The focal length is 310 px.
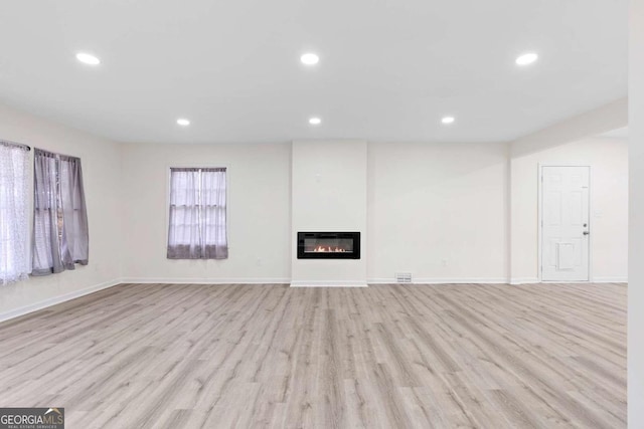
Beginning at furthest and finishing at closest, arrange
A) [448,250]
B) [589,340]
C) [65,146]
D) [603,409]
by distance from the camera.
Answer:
[448,250], [65,146], [589,340], [603,409]

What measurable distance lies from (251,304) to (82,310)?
2238mm

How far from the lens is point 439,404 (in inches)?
82.5

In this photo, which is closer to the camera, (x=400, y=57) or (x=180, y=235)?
(x=400, y=57)

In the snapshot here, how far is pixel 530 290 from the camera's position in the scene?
17.5 feet

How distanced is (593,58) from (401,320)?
3.19 m

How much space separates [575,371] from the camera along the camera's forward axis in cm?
255

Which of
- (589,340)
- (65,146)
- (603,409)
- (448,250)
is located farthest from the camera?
(448,250)

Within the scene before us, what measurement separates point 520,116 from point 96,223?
6.98 m

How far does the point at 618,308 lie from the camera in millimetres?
4242

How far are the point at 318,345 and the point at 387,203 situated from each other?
3.54 meters

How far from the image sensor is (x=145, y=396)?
2178 millimetres

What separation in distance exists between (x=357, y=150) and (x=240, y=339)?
3803 millimetres

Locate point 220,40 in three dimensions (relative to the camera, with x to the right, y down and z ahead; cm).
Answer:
(-78, -134, 239)

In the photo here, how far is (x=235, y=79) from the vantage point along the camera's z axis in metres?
3.10

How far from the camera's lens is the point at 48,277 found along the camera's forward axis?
4492 mm

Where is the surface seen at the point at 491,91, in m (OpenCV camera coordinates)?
(1.87, -1.35, 3.42)

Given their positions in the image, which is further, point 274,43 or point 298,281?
point 298,281

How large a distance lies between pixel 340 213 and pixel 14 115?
479 centimetres

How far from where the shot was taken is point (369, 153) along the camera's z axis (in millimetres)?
6020

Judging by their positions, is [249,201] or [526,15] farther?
[249,201]

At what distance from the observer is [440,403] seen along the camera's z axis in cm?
211

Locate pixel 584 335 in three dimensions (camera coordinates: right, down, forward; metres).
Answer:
(2.81, 1.30, 3.34)
